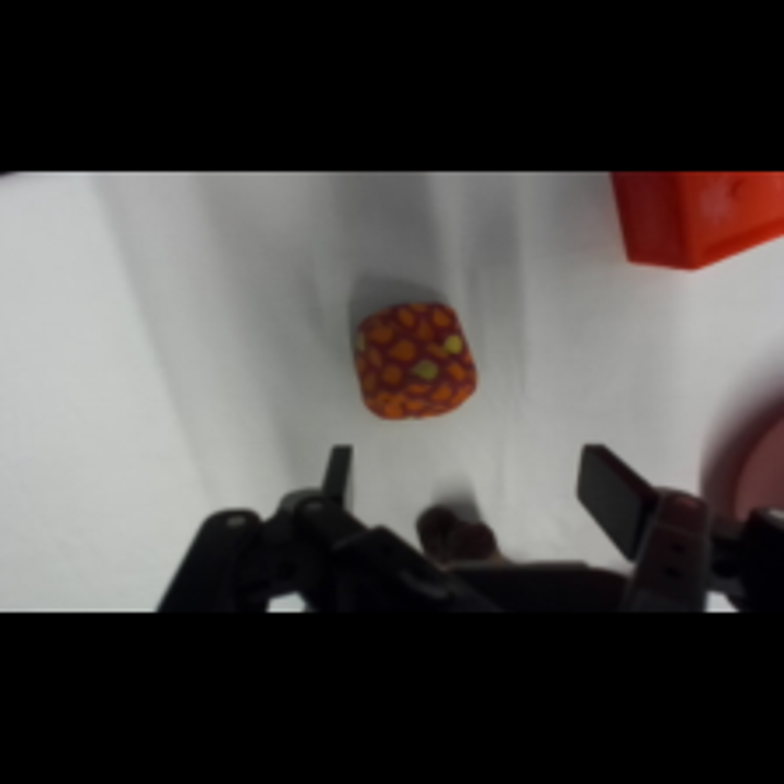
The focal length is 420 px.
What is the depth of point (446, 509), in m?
0.291
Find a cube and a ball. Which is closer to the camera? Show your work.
Cube: pixel (701, 215), depth ≈ 18.9 cm
Ball: pixel (414, 362), depth ≈ 21.2 cm
Depths: 18.9 < 21.2
Answer: cube
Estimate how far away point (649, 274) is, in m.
0.247
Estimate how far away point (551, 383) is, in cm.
26.5
